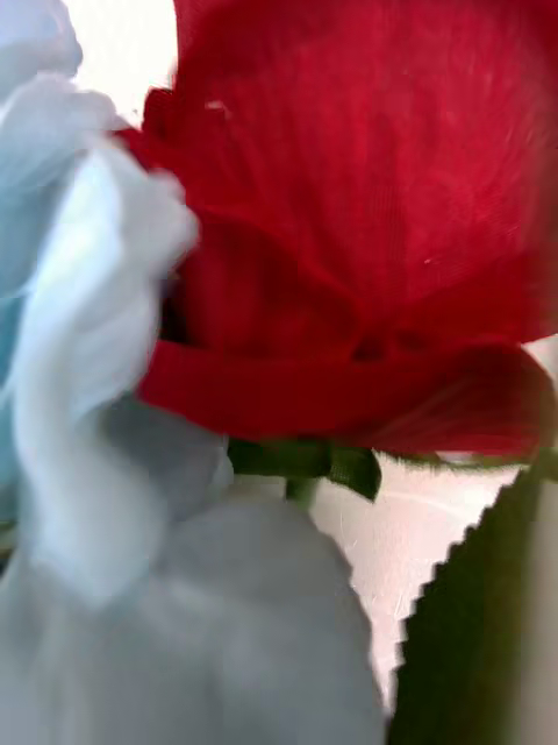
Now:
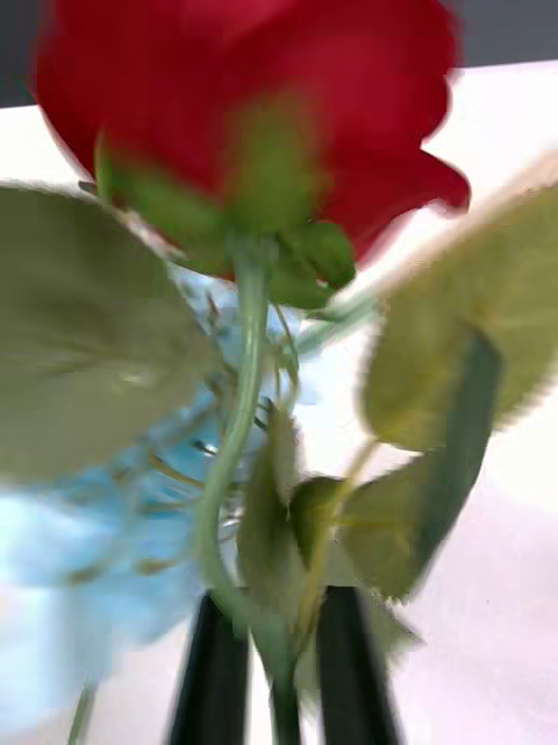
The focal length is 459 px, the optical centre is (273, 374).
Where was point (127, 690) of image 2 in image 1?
out of view
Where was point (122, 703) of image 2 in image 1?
out of view
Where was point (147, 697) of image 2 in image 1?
out of view
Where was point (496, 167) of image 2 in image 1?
out of view
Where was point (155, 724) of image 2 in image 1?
out of view
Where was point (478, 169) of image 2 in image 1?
out of view
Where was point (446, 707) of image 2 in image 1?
out of view
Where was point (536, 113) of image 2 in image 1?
out of view
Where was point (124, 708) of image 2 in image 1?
out of view
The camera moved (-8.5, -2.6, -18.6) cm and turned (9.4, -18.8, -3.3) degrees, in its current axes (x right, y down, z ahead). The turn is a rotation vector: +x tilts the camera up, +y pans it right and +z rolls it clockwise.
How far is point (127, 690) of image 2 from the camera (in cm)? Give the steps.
Match in image 1: out of view, so can't triangulate
Depth ≈ 30.0 cm
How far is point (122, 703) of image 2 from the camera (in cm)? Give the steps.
Match in image 1: out of view, so can't triangulate
Depth ≈ 29.8 cm
